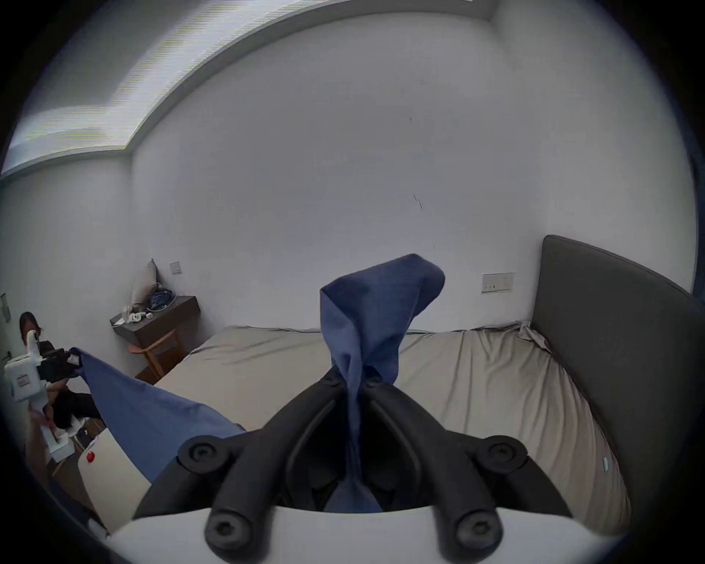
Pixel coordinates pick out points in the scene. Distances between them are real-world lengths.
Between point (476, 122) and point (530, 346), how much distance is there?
1.058 meters

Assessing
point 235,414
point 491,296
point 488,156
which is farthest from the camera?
point 491,296

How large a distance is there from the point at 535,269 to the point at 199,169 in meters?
2.059

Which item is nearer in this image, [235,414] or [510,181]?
[235,414]

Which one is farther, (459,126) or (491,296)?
(491,296)

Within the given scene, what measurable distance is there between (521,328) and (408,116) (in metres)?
1.169

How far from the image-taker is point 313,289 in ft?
3.603

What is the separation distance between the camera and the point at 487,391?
585mm

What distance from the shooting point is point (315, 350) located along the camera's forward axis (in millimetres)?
997

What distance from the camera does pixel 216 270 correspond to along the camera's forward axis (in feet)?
3.968

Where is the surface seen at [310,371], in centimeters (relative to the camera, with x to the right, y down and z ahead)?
(-18.4, 39.1, 85.9)

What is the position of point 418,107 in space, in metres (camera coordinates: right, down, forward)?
(0.291, -0.777, 0.684)

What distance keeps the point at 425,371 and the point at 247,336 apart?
1.034 m

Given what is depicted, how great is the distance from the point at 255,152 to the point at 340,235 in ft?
2.177

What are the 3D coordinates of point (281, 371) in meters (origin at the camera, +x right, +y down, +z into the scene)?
(-0.325, 0.405, 0.867)

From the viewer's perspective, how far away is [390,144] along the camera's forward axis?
0.779 meters

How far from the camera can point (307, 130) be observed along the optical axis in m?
0.820

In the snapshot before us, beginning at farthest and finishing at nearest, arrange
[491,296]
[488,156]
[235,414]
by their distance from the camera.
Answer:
[491,296] > [488,156] > [235,414]

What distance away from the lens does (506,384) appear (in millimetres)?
583

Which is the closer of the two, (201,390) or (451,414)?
(451,414)

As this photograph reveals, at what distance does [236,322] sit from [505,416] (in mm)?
1581

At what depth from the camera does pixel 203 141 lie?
0.921m

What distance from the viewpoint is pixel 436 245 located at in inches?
35.08
